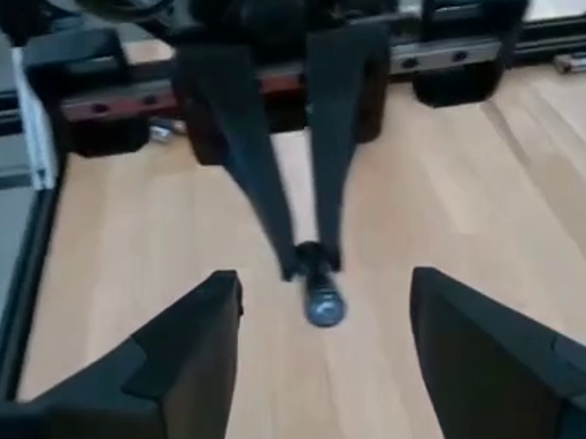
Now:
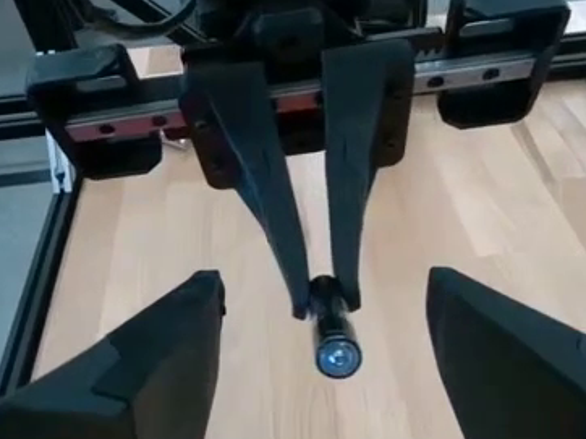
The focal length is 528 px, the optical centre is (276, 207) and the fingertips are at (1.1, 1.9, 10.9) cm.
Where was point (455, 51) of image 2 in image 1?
[428, 34]
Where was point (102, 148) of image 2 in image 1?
[95, 127]
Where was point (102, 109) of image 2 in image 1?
[95, 90]
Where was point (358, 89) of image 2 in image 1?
[340, 69]
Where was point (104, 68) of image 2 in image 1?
[96, 50]
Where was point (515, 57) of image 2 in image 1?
[482, 41]
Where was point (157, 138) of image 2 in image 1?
[146, 121]
